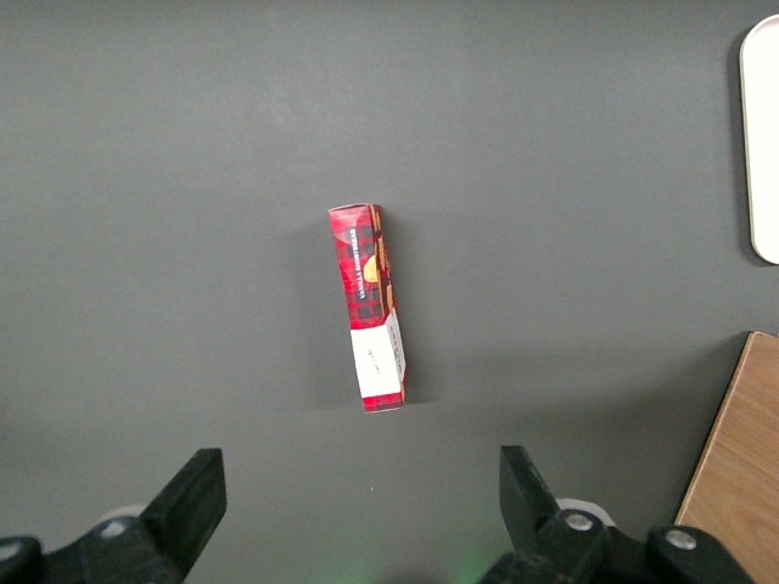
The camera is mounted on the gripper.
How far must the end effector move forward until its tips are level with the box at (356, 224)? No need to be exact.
The forward offset of the box at (356, 224) from the gripper's fingertips along the tool axis is 30cm.
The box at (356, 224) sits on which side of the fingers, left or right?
Horizontally, the box at (356, 224) is offset from the gripper to the left.
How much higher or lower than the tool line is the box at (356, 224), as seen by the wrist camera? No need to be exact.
In the eye-in-hand camera, the up/down gap between the gripper's aim and the box at (356, 224) is 7cm up.
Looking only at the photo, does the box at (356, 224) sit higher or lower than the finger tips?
In the photo, the box at (356, 224) appears higher than the finger tips.
